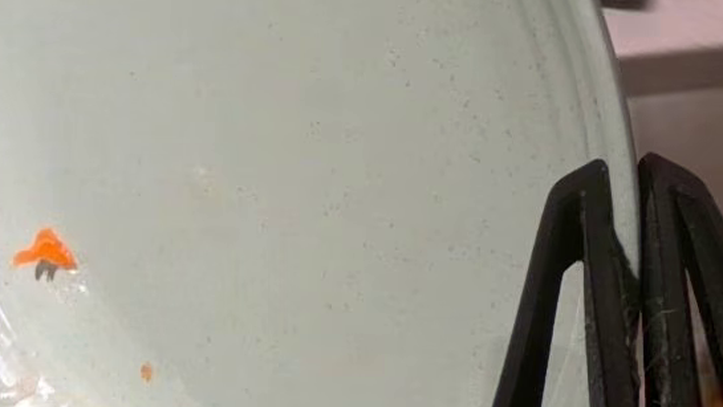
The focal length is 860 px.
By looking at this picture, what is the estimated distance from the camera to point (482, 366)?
0.545ft

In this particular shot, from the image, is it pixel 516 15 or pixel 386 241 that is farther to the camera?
pixel 386 241

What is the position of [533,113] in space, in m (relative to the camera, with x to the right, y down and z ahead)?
(0.029, -0.015, 0.144)

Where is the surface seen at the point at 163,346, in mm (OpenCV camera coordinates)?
(-45, 34, 216)

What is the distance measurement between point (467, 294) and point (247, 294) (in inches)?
2.23

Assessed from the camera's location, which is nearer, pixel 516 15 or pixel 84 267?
pixel 516 15

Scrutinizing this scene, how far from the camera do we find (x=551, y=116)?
0.14 meters

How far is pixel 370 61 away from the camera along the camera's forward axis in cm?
16.4

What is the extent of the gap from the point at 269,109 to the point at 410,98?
34mm

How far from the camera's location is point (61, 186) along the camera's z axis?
21.9 cm

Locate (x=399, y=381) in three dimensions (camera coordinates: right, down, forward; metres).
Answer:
(0.008, 0.037, 0.180)

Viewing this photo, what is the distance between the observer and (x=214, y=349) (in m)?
0.21

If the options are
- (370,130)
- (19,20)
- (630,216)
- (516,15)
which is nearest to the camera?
(630,216)

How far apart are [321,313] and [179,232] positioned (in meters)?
0.04

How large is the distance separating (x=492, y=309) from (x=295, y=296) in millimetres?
49

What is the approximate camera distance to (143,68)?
0.647 ft

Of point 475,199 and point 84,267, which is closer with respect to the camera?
point 475,199

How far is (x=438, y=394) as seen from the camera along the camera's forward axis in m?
0.17

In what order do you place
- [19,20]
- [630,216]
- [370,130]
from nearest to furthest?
[630,216]
[370,130]
[19,20]

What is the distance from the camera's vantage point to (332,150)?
17.5cm

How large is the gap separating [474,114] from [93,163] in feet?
0.33

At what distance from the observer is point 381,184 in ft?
0.56

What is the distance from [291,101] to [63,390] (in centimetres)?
10.0
